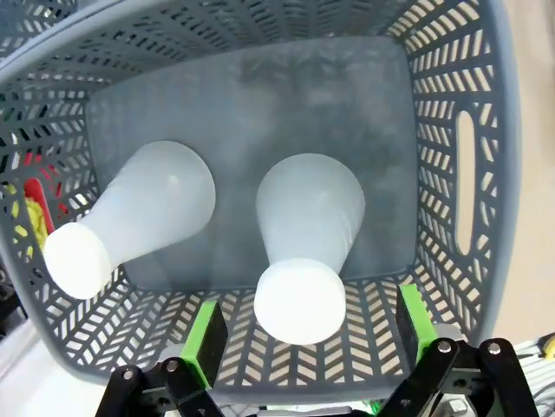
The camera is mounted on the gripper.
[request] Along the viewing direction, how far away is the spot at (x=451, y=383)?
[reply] 3.2 in from the camera.
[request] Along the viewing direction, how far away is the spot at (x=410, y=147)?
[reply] 9.0 in from the camera.
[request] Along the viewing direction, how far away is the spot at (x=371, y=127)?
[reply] 8.9 in from the camera.
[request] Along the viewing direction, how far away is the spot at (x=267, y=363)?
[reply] 7.6 in from the camera.
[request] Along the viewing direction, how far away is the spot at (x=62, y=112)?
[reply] 8.4 in from the camera.
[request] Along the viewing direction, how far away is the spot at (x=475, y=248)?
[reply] 5.9 in from the camera.
